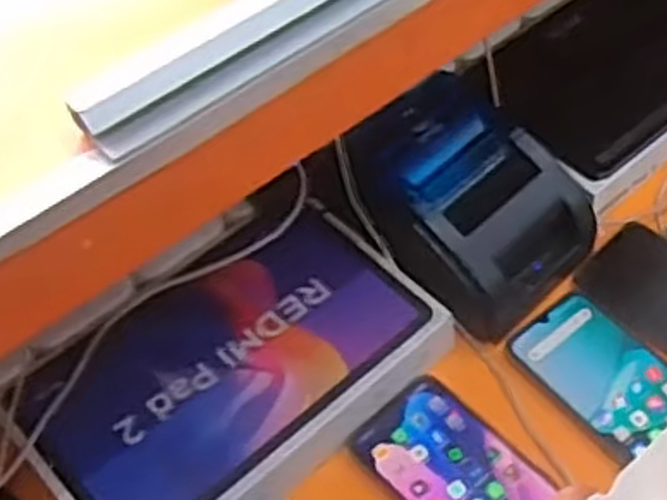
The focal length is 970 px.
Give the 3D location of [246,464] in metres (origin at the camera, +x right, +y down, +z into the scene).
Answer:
(-0.054, 0.139, 0.647)

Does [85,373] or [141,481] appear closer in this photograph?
[141,481]

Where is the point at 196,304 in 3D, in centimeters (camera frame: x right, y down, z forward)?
(-9.7, 4.0, 72.8)

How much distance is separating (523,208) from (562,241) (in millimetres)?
58

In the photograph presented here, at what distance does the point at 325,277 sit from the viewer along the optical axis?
0.719 metres

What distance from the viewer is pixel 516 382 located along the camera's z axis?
0.686m

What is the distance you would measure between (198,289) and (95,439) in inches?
5.10

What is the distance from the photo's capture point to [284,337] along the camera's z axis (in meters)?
0.699

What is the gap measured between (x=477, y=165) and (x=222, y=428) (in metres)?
0.260

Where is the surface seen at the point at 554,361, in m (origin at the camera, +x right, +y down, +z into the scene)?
(0.160, 0.081, 0.691)

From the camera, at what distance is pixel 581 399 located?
666mm

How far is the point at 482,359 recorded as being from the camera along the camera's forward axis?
70.1 cm

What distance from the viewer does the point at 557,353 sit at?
0.695 meters

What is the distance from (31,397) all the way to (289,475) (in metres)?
0.183

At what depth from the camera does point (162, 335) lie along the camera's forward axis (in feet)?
2.355

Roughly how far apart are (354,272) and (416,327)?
66 mm

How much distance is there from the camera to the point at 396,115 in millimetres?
763

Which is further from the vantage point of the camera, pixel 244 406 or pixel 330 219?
pixel 330 219

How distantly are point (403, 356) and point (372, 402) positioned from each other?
0.039 meters

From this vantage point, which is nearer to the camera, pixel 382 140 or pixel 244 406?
pixel 244 406

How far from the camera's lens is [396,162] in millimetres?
732
